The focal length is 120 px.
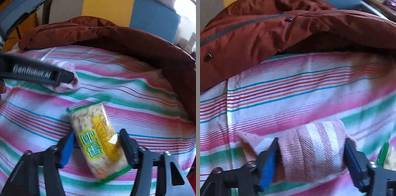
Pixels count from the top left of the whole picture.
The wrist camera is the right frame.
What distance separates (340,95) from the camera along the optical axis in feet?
0.505

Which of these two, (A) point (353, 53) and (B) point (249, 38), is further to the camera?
(A) point (353, 53)

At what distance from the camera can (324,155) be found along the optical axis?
83 millimetres

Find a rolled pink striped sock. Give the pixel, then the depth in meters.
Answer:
(312, 156), 0.083 meters

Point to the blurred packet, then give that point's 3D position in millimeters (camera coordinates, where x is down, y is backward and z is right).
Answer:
[395, 160], at (74, -101, 116)

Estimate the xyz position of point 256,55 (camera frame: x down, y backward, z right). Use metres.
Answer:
(-0.057, -0.153, -0.056)

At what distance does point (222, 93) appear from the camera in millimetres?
149

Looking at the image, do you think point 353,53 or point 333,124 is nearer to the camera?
point 333,124

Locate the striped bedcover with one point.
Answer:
(294,91)

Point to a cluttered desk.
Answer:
(395, 11)

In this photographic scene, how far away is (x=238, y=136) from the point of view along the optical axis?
0.394ft

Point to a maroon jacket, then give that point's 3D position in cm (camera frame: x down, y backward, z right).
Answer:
[294, 33], at (-8.8, -15.3, -0.7)

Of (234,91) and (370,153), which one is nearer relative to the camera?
(370,153)

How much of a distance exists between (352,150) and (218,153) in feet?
0.466

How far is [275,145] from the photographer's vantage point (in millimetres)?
98

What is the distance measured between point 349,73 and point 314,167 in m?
0.145

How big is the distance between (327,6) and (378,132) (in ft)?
1.860

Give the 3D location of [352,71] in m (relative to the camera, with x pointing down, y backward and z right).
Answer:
(-0.042, -0.177, 0.084)

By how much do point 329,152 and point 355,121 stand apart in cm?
7.2

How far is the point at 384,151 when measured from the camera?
11.2 centimetres

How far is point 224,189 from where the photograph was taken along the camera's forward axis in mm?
51

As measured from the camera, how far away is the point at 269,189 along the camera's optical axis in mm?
96
